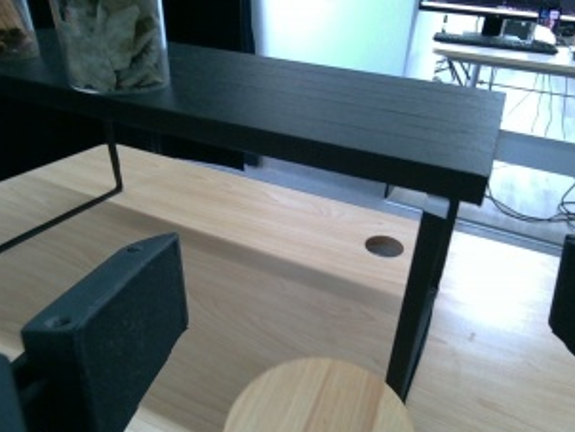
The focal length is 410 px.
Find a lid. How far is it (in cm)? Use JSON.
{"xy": [318, 410], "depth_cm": 15.0}
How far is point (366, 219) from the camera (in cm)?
58.0
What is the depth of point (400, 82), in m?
0.349
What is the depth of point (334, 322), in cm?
40.4
